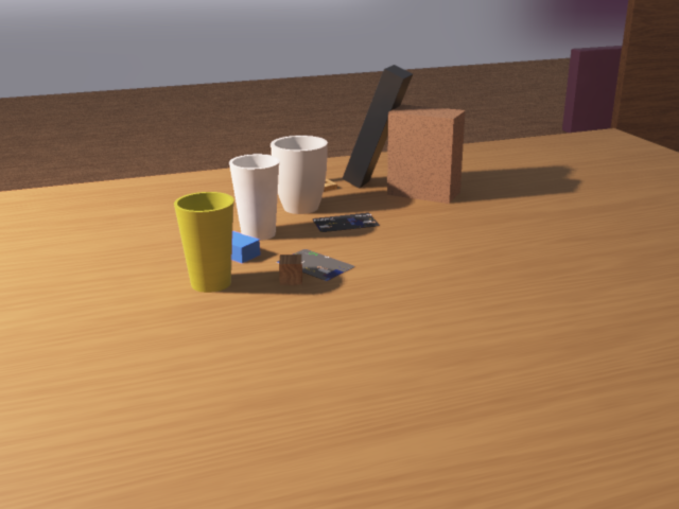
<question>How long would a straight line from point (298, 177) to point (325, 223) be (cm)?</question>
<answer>7.4</answer>
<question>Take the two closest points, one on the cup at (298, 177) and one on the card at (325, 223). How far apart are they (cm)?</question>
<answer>2.2</answer>
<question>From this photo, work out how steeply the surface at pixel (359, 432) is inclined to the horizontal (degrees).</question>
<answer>0</answer>
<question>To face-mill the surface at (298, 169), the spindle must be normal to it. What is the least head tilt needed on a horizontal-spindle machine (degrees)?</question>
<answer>3</answer>
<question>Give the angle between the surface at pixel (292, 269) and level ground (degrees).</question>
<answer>88</answer>
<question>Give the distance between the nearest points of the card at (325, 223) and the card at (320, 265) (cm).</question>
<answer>6.2</answer>
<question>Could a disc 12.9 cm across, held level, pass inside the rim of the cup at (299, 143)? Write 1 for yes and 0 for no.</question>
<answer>0</answer>
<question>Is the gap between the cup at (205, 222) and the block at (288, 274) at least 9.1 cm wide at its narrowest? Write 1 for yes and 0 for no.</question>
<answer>0</answer>
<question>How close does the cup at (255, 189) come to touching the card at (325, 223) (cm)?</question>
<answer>6.0</answer>
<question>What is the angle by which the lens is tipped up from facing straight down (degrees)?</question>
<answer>66</answer>
